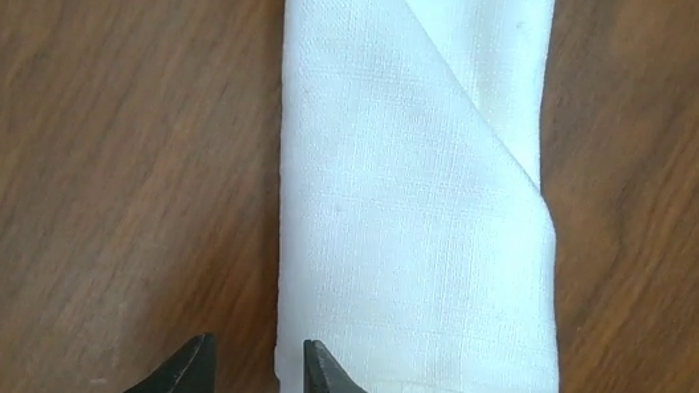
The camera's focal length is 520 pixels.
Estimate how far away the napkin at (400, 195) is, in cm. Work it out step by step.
Actual span ~ 8.2 cm
Edge pixels: (281, 195), (542, 197)
Span in the image = sqrt((542 - 281)**2 + (197 - 195)**2) = 261 px
Distance from the camera = focal length * actual span / span in the image = 520 * 8.2 / 261 = 16.3 cm
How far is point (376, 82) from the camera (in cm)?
15.6
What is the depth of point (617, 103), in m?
0.19
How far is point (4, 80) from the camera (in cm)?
16.9
